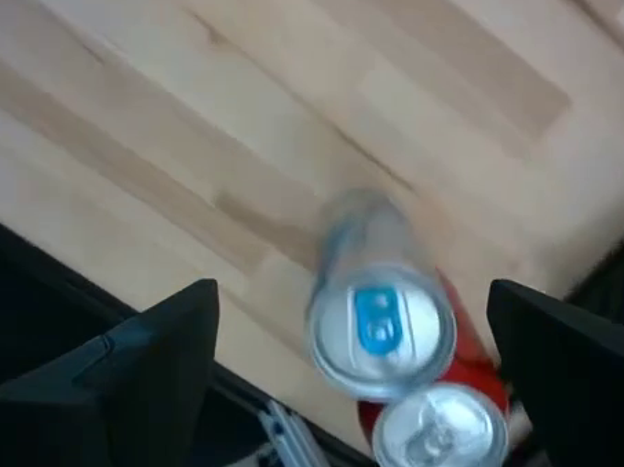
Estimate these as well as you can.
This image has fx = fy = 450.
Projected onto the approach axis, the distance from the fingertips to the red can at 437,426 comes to 0.044 m.
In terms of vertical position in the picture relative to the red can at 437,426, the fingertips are further up.
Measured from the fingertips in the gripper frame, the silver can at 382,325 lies 0.010 m to the right, 0.031 m down and 0.039 m forward.
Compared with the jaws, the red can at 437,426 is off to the right.
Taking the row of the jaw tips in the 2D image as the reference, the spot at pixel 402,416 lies below it.
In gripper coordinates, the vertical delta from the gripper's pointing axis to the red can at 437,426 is 0.081 m down.
